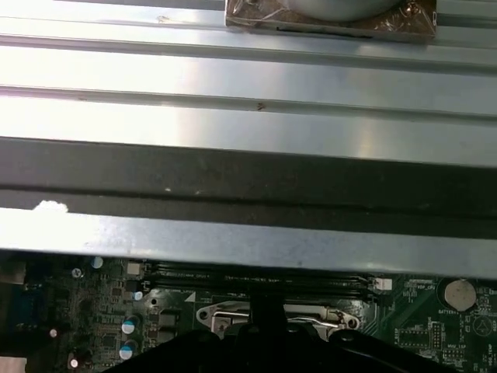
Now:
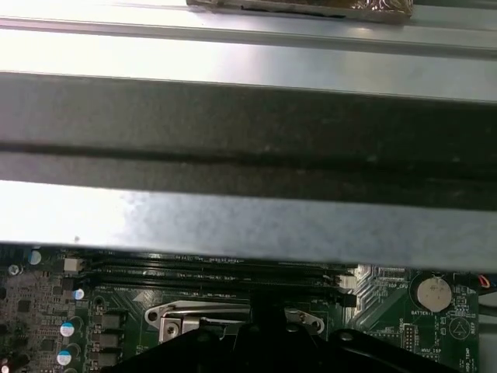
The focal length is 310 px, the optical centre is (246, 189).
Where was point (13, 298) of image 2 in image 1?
[76, 299]
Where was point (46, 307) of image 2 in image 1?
[106, 307]
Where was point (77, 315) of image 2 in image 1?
[134, 314]
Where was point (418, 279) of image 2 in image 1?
[445, 281]
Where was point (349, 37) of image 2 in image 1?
[377, 56]
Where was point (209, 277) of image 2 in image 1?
[254, 280]
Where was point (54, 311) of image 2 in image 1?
[113, 311]
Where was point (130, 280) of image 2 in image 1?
[182, 283]
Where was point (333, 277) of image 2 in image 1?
[370, 279]
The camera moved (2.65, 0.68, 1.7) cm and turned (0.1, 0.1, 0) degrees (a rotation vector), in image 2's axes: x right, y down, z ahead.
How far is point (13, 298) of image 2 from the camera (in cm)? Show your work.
Match in image 1: (76, 299)
Lens distortion: small
Without the rotation = (76, 299) rotated by (-0.1, -0.1, 0) degrees = (75, 300)
Disparity in x = 75 − 13 = 62 px
Pixels from centre = 75 − 246 = -171 px
Depth = (focal length × move right − pixels from centre × move ahead) / disparity = (310 × 2.65 − (-171) × 1.7) / 62 = (821.5 − (-290.7)) / 62 = 1112.2 / 62 = 17.9 cm
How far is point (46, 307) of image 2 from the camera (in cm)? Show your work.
Match in image 1: (106, 307)
Lens distortion: small
Without the rotation = (106, 307) rotated by (-0.1, -0.1, 0) degrees = (105, 308)
Disparity in x = 105 − 46 = 59 px
Pixels from centre = 105 − 246 = -141 px
Depth = (focal length × move right − pixels from centre × move ahead) / disparity = (310 × 2.65 − (-141) × 1.7) / 59 = (821.5 − (-239.7)) / 59 = 1061.2 / 59 = 18.0 cm
